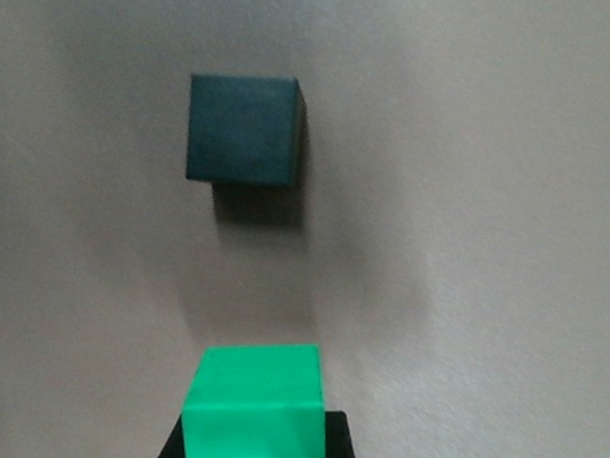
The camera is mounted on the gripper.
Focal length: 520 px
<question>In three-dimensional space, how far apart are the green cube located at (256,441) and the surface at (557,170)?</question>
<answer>about 5.8 inches</answer>
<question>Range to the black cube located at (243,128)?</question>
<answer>about 6.5 inches</answer>
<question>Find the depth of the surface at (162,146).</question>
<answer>about 8.1 inches</answer>
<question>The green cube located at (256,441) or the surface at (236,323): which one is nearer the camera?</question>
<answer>the green cube located at (256,441)</answer>
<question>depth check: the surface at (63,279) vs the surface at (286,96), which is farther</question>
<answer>the surface at (63,279)</answer>
